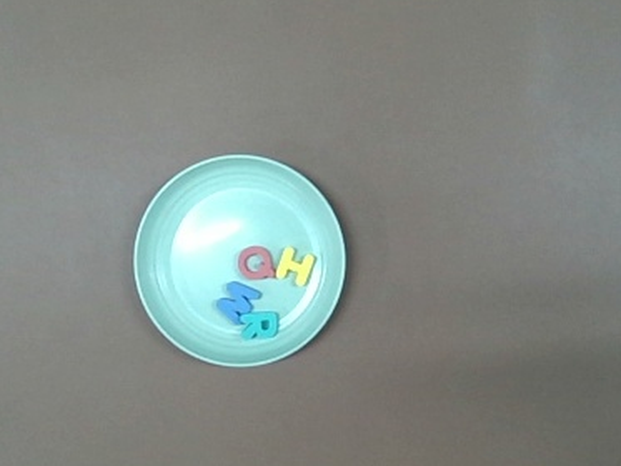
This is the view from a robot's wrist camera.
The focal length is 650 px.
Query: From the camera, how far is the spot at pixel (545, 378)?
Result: ~625mm
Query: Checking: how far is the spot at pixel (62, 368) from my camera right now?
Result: ~629mm
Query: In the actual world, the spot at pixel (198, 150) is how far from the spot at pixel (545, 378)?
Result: ~403mm
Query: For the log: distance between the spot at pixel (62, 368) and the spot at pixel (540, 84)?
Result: ~542mm
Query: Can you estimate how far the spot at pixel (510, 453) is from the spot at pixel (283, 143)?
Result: ~374mm
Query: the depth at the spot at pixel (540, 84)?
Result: ~630mm
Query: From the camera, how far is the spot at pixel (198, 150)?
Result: ~632mm
